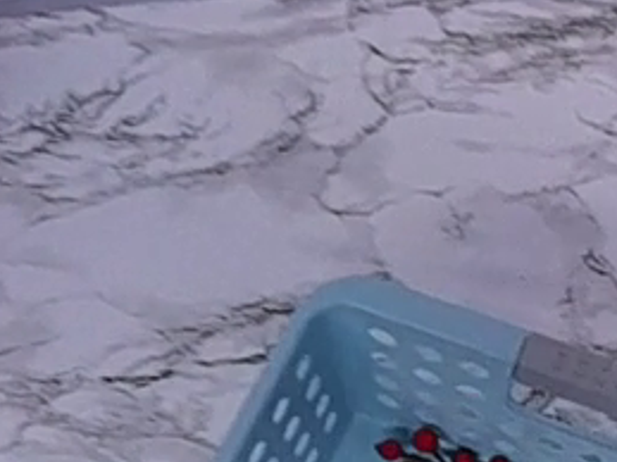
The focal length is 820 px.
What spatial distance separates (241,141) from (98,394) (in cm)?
13.5

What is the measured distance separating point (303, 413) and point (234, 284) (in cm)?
9.8

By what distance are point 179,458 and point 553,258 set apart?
0.556ft

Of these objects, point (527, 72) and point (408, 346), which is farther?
point (527, 72)

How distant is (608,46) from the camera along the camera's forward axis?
383mm

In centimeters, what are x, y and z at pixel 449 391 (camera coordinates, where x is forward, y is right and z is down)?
(25.1, 4.4, 5.0)

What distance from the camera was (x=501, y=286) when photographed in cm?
32.3

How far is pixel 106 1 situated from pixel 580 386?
1.156 feet

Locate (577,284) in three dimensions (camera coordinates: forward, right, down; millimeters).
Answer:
(319, 109, 21)

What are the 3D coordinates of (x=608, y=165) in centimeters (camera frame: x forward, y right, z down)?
(34.7, 13.3, -2.9)

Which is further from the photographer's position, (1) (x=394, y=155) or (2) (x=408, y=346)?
(1) (x=394, y=155)

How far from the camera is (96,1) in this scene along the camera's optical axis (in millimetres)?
455

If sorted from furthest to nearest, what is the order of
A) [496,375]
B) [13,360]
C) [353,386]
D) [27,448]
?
[13,360]
[27,448]
[353,386]
[496,375]

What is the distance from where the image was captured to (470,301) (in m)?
0.322

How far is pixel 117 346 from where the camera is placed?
1.096ft

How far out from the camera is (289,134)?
380mm

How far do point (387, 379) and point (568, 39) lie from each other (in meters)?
0.215

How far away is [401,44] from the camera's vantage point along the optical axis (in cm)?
40.0

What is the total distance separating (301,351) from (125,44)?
256 mm

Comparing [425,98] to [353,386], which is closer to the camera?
[353,386]

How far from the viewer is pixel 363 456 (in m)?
0.292

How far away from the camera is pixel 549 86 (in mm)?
374

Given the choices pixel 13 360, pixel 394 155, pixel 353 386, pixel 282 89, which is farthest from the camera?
pixel 282 89
